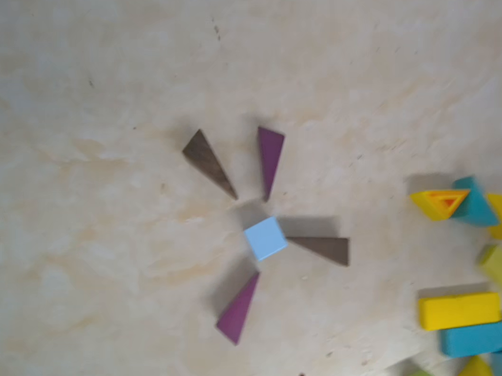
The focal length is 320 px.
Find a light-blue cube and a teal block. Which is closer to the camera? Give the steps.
Light-blue cube: pixel (267, 239), depth ≈ 28.8 cm
Teal block: pixel (476, 213), depth ≈ 32.9 cm
Comparison: 28.8 < 32.9
Closer: light-blue cube
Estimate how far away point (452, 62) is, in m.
0.36
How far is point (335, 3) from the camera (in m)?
0.34
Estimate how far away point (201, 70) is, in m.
0.31
